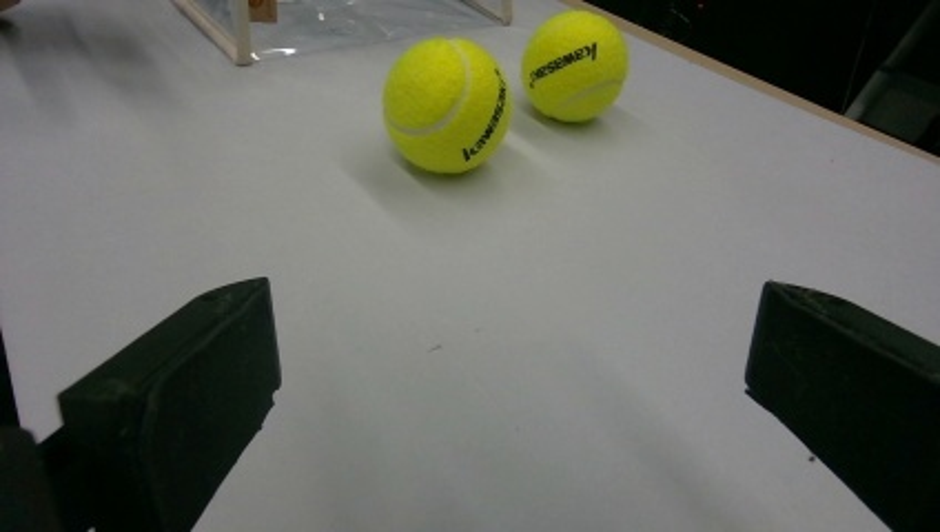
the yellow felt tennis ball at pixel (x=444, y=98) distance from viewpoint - 22 centimeters
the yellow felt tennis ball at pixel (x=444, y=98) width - 6 centimeters
